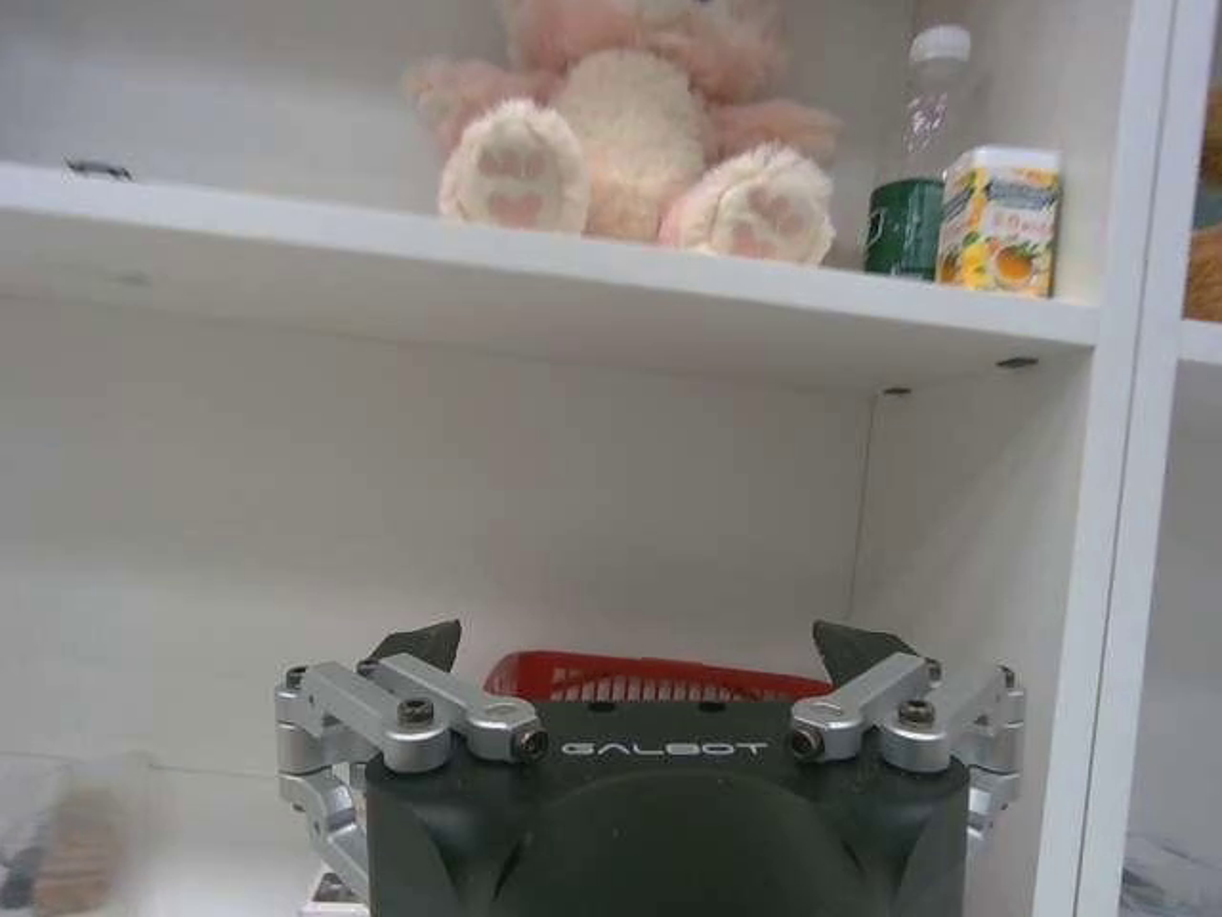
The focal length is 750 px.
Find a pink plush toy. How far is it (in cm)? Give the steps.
Position in the image: (640, 115)
Opposite edges: (434, 131), (835, 131)
Size in pixels = 835 - 434 = 401 px
Real size ≈ 23.2 cm
Depth = focal length × real size / size in pixels = 750 × 23.2 / 401 = 43.4 cm
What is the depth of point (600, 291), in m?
0.326
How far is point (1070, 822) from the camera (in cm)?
31.9
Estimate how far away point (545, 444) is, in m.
0.547
